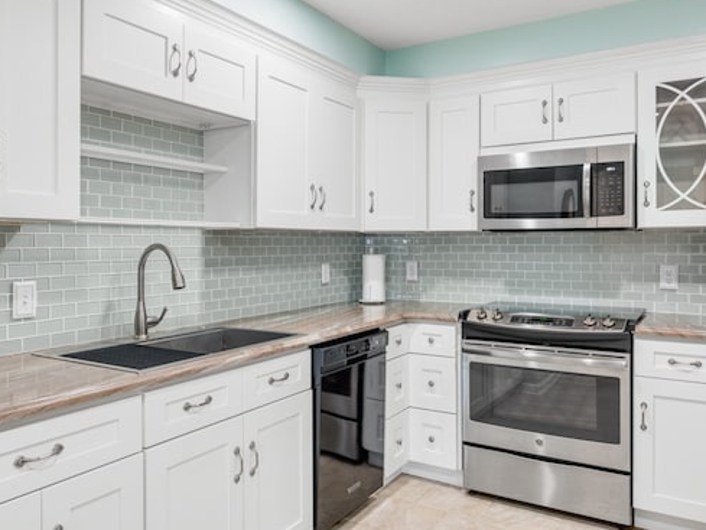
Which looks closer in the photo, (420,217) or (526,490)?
(526,490)

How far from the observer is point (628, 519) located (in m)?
2.75

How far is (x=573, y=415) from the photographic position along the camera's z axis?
2849 mm

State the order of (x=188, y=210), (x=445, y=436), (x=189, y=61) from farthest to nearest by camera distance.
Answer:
(x=445, y=436)
(x=188, y=210)
(x=189, y=61)

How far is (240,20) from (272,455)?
1.78m

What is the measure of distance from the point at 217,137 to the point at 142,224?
2.27 ft

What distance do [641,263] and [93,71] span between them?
2.83 m

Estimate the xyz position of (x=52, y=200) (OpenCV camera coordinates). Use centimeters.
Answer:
(-92, -20, 176)

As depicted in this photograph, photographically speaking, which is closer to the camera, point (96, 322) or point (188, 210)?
point (96, 322)

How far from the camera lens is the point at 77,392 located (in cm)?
149

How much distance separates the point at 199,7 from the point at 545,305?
2.45 m

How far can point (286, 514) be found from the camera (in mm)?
2313

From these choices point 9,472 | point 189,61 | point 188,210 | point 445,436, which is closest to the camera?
point 9,472

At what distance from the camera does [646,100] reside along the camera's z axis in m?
2.93

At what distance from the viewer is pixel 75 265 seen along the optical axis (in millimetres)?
2162

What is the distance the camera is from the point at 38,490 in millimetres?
1409

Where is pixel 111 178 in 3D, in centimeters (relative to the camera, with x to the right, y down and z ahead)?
(-95, -34, 229)

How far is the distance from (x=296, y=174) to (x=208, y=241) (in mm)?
539

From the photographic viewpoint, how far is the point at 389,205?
3.46 meters

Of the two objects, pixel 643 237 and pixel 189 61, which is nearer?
pixel 189 61

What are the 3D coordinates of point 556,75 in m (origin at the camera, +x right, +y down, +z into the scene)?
(1.07, -1.00, 3.13)

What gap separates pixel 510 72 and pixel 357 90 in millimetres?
852

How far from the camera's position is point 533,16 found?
10.7ft
